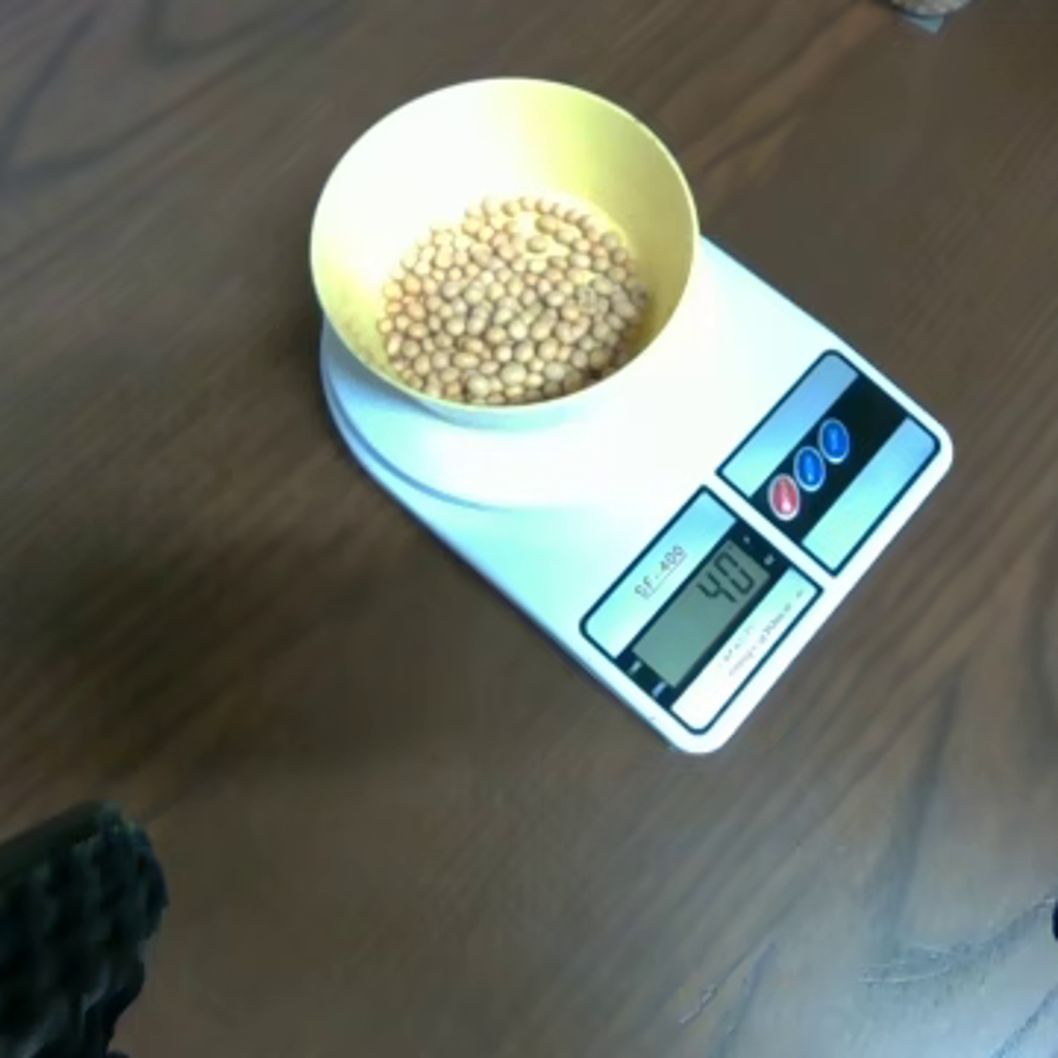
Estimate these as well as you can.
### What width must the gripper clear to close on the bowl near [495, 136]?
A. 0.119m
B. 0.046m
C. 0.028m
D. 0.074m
A

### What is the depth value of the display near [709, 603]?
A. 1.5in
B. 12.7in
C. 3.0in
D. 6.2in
B

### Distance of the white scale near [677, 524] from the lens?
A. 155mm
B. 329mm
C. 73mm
B

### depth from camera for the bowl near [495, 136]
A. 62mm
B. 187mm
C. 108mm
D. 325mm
D

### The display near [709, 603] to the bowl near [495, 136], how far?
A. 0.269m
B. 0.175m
B

